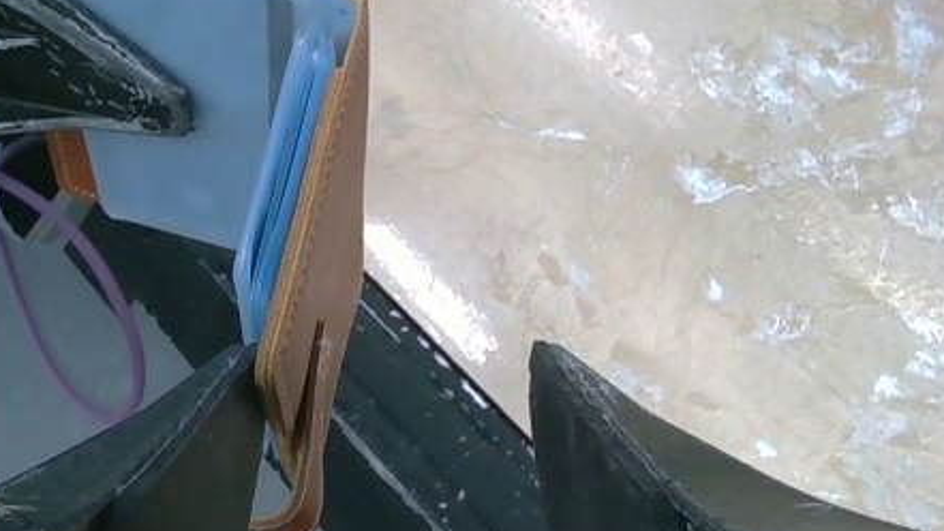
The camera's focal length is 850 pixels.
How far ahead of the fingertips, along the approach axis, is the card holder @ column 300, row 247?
6mm.
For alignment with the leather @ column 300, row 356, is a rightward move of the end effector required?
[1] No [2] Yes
1
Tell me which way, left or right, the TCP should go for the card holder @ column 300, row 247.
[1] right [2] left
2
